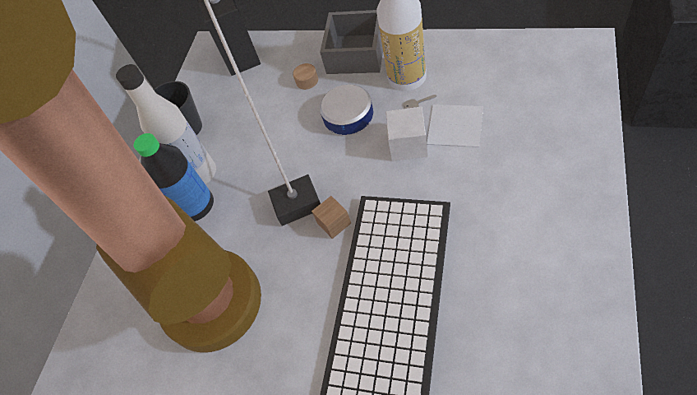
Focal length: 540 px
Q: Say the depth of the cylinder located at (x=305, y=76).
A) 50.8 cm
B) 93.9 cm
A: B
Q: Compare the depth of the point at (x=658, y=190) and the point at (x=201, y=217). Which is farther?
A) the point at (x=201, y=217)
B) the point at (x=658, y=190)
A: B
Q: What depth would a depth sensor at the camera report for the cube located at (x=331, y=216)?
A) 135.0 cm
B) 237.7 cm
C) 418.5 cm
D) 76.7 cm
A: D
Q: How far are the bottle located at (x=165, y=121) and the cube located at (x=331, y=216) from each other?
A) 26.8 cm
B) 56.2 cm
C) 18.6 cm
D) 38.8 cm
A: A
